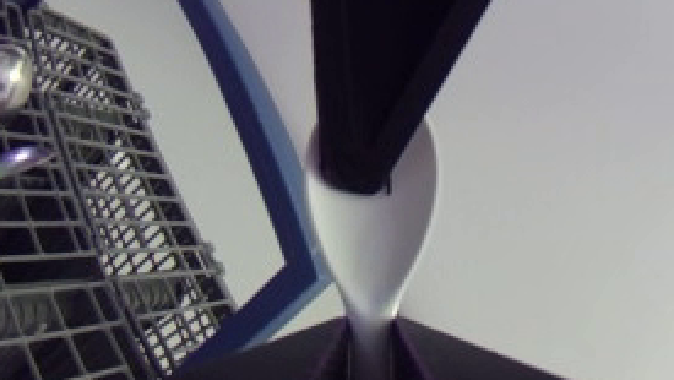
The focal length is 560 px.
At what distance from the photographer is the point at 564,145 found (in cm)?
67.1

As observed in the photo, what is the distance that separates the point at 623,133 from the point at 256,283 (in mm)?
483

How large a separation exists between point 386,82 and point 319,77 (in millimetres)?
12

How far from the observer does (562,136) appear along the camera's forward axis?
2.203 feet

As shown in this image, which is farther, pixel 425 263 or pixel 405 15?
pixel 425 263

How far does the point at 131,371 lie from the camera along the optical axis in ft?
0.62

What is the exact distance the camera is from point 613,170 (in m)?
0.65

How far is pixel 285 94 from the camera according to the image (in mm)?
836

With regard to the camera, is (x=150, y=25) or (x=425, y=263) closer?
(x=150, y=25)

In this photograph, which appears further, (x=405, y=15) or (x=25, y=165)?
(x=25, y=165)

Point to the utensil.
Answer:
(378, 236)

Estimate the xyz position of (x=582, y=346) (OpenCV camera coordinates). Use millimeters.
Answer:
(318, 208, 661)

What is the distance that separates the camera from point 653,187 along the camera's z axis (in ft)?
2.05

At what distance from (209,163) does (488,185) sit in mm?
358

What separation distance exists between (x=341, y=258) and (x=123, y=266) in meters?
0.15

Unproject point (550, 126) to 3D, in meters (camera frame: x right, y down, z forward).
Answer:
(0.273, -0.082, 0.678)

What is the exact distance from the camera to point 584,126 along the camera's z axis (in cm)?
66.0

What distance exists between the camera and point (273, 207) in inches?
6.69
